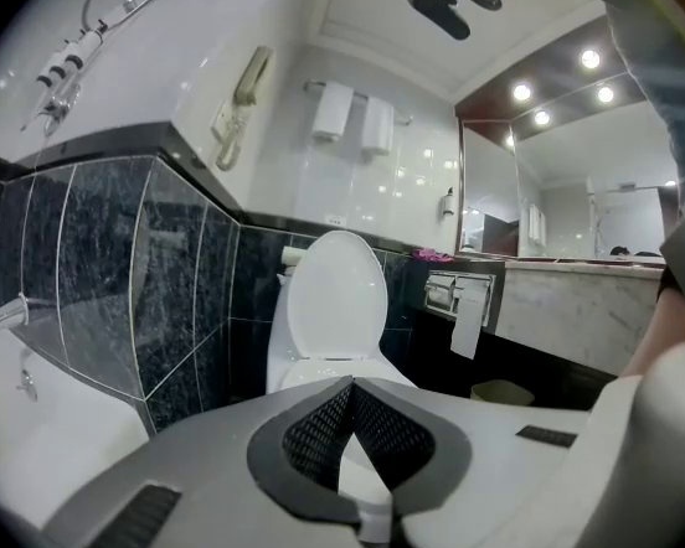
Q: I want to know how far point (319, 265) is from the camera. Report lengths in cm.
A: 63.6 centimetres
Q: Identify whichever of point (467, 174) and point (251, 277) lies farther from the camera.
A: point (467, 174)
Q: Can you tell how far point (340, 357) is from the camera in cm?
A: 58.2 centimetres
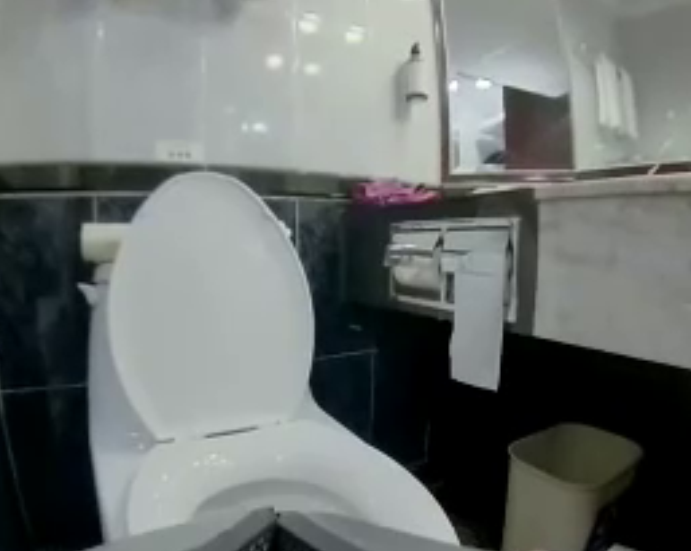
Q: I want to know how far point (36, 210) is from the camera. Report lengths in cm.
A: 66.8 centimetres
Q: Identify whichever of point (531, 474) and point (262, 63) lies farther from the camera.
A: point (262, 63)
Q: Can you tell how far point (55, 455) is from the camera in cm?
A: 69.6 centimetres
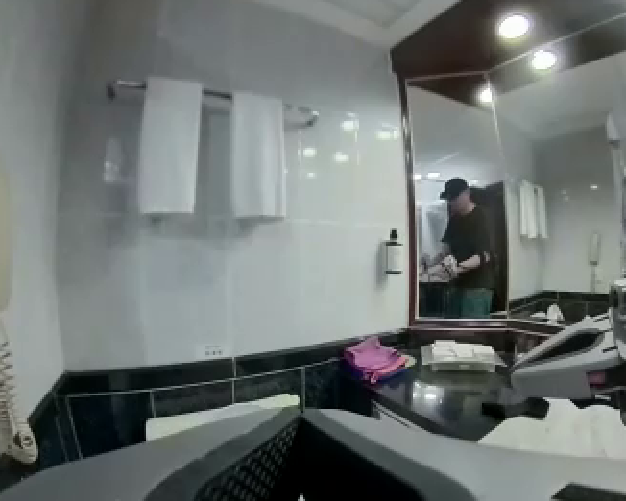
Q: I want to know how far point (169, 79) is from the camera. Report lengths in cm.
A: 64.5 centimetres
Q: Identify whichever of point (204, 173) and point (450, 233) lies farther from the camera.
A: point (450, 233)
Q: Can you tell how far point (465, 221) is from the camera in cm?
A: 113.2 centimetres
